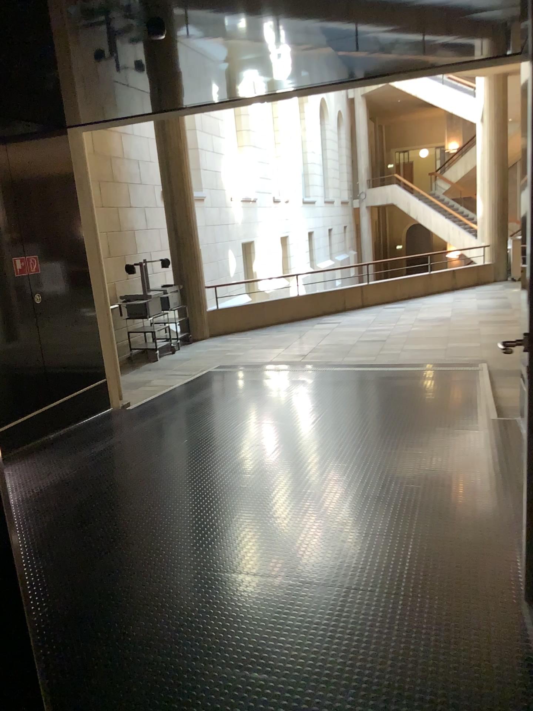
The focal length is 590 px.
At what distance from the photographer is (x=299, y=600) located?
2518mm

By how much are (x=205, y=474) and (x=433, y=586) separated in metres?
1.90

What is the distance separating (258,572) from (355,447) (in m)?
1.74

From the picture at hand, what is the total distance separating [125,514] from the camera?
3.51 metres

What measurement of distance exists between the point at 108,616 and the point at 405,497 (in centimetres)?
182

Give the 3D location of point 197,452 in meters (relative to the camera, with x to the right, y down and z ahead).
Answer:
(-0.51, 0.78, 4.39)

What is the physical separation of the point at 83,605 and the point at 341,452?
86.8 inches

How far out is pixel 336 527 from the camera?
3.20 meters

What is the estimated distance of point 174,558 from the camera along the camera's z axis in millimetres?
2936

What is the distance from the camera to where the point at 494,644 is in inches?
84.9

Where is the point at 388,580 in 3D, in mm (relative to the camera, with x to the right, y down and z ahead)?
(548, 1033, 2623)

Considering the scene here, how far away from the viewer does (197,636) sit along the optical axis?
2316mm

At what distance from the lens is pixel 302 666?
83.0 inches

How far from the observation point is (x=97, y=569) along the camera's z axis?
2852 mm

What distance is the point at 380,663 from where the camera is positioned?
81.9 inches

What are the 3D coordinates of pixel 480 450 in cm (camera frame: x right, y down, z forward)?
(146, 70, 402)

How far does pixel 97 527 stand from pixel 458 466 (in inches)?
88.8
